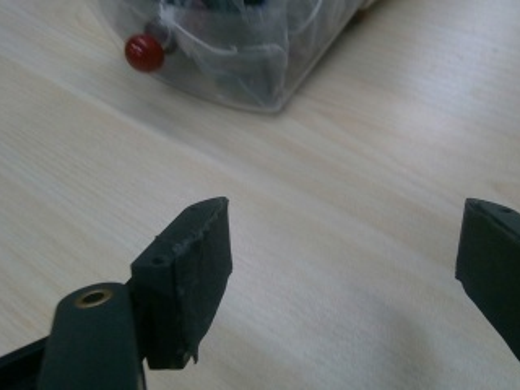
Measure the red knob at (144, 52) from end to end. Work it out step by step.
Actual size ≈ 1.6 cm
Edge pixels: (144, 34), (144, 70)
Size in pixels = 70 − 34 = 36 px
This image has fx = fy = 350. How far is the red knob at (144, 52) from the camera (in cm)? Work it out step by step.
Distance from the camera = focal length × actual size ÷ size in pixels = 350 × 1.6 ÷ 36 = 15.6 cm
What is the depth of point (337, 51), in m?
0.229
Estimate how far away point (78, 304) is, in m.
0.060
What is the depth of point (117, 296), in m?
0.062
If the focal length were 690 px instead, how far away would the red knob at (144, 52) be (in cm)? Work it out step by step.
Distance from the camera = focal length × actual size ÷ size in pixels = 690 × 1.6 ÷ 36 = 30.7 cm
